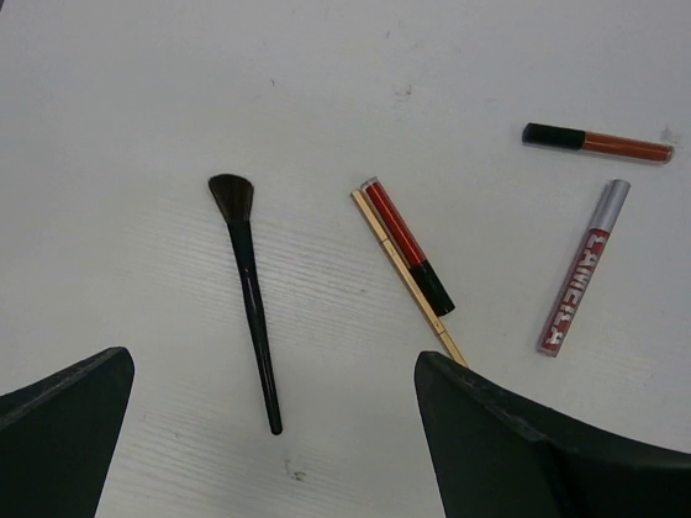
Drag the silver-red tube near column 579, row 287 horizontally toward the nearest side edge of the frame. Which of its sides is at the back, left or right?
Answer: left
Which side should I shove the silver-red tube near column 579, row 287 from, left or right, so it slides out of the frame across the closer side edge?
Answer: left
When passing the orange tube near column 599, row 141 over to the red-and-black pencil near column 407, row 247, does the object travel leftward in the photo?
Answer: yes
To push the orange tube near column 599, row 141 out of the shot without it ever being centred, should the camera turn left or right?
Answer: left
